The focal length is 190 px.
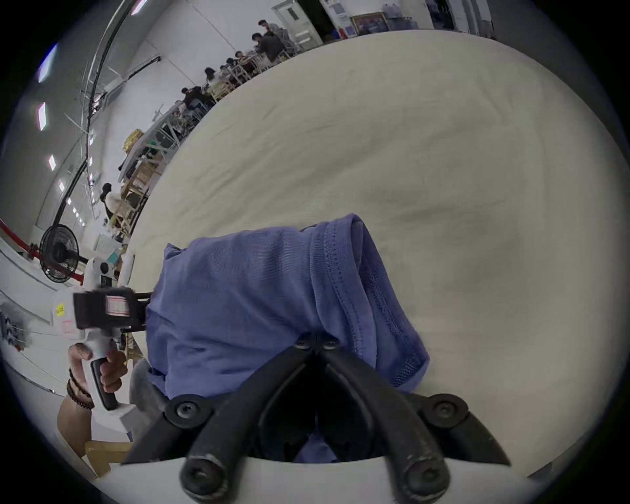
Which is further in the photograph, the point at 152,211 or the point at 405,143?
the point at 152,211

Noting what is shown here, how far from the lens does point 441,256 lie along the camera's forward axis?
99 mm

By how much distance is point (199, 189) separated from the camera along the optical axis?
296mm

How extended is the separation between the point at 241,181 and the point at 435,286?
0.807 ft

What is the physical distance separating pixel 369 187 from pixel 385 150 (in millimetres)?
47

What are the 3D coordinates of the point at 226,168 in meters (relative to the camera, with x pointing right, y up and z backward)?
(-0.149, 0.141, -0.273)

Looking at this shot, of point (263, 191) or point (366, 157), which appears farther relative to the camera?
point (263, 191)

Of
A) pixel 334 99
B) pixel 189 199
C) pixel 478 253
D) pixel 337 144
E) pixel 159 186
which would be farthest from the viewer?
pixel 159 186

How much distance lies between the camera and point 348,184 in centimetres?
14.7

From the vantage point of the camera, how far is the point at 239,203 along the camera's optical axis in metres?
0.209

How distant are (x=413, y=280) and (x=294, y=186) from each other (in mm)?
135

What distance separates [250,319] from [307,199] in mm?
109

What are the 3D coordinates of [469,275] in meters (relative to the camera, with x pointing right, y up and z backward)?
(0.095, -0.014, -0.088)

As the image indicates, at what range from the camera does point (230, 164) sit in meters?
0.273

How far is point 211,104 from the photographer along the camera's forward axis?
380.0cm

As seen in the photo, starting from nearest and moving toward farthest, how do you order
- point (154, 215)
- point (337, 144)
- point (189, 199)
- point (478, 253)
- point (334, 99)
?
point (478, 253) < point (337, 144) < point (334, 99) < point (189, 199) < point (154, 215)

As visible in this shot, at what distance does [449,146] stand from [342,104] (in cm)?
16.3

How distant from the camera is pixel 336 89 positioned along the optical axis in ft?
0.780

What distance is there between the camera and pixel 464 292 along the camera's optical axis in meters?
0.086

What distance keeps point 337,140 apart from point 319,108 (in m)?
0.108

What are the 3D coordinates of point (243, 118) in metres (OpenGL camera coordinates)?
(-0.181, 0.339, -0.373)

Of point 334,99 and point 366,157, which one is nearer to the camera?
point 366,157

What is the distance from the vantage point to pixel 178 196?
35.7 centimetres
